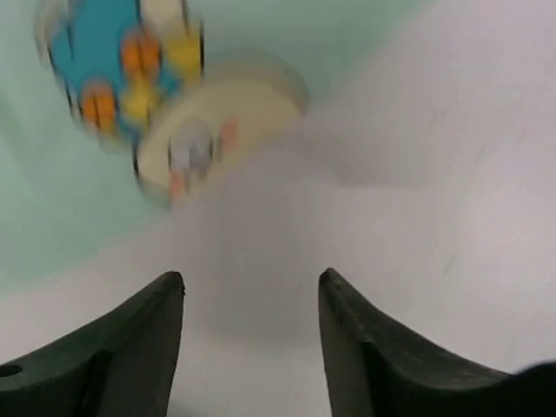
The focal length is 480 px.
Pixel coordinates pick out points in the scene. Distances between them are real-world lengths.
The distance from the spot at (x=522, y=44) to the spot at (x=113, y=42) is 14 cm.
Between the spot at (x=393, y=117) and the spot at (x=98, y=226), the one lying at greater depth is the spot at (x=98, y=226).
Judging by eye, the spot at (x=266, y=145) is 18 cm from the camera.
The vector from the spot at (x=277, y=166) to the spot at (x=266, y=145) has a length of 1 cm.
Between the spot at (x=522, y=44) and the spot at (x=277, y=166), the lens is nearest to the spot at (x=522, y=44).
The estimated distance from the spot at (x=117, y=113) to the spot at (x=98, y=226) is 5 cm.
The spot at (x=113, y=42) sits 17 cm from the camera.
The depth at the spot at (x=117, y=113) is 18 cm.
